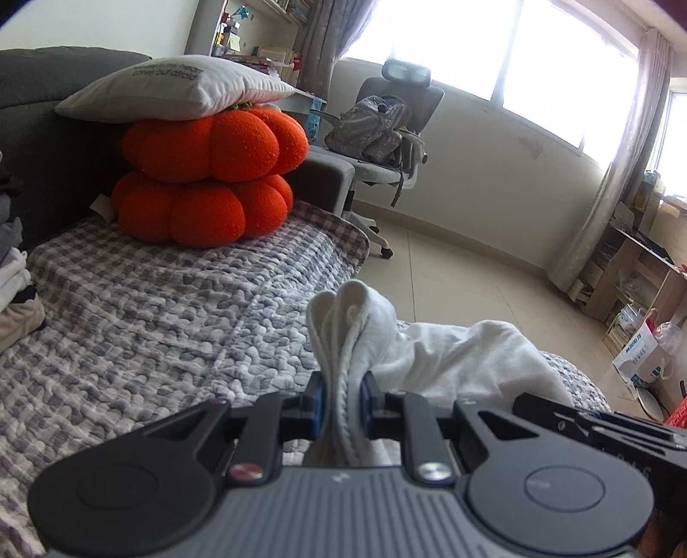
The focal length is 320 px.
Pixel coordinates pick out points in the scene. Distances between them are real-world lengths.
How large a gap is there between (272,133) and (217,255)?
226mm

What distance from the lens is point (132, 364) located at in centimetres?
27.5

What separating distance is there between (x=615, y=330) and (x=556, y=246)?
0.825 metres

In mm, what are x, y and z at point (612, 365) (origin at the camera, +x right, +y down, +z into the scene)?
(1634, 377, 1372)

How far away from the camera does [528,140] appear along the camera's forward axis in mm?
1746

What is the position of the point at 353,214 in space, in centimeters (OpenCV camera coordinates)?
(7.3, -46.2, 165.4)

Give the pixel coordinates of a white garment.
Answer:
(451, 356)

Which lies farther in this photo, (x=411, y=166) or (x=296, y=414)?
(x=411, y=166)

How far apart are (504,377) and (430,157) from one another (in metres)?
2.113

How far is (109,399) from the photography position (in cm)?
23.4

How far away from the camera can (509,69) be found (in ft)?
5.091

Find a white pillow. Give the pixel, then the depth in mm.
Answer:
(172, 92), 341 mm

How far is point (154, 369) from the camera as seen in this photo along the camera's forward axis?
0.915 feet

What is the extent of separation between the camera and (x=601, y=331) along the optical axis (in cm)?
172.3

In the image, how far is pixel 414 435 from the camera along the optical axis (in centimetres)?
7.4

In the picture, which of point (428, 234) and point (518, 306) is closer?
point (518, 306)

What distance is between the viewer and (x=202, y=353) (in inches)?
12.28

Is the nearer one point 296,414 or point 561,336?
point 296,414

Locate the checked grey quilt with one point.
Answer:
(150, 322)

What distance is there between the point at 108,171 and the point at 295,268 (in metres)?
0.447
